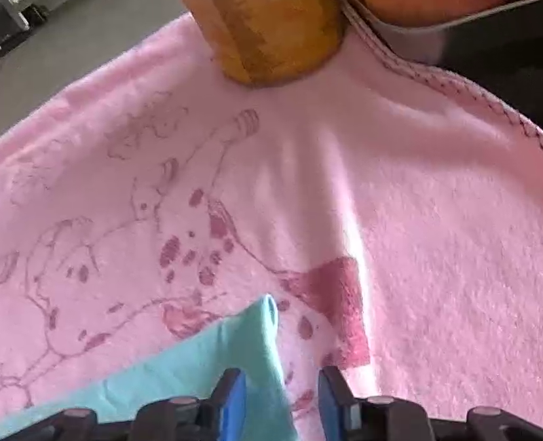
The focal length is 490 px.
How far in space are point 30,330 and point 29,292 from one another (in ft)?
0.094

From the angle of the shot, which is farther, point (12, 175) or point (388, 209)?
point (12, 175)

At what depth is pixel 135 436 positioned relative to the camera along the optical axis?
0.249 ft

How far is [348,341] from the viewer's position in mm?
180

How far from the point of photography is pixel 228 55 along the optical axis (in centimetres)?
29.5

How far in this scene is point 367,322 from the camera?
0.613ft

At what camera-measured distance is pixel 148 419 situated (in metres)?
0.083

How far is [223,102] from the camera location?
31.2 cm

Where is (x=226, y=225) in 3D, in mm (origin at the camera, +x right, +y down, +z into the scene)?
(-23, 3, 247)

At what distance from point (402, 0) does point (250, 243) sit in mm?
150

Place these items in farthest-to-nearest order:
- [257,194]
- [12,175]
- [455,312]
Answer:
[12,175], [257,194], [455,312]

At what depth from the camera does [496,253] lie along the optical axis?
18.3 cm

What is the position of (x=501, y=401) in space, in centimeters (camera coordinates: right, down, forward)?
(8.1, 6.3, 15.0)

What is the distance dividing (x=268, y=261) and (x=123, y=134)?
174 mm

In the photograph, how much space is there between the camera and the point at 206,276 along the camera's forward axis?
0.232 m

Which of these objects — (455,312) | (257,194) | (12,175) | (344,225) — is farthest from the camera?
(12,175)

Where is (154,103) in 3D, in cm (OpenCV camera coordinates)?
(-8.5, -8.6, 34.4)

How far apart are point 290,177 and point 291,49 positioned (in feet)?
0.292

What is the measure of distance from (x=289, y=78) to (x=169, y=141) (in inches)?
3.40

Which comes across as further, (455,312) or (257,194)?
(257,194)

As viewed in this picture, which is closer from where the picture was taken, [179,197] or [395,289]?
[395,289]

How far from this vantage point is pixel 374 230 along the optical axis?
0.693 ft

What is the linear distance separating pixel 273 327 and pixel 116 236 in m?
0.125
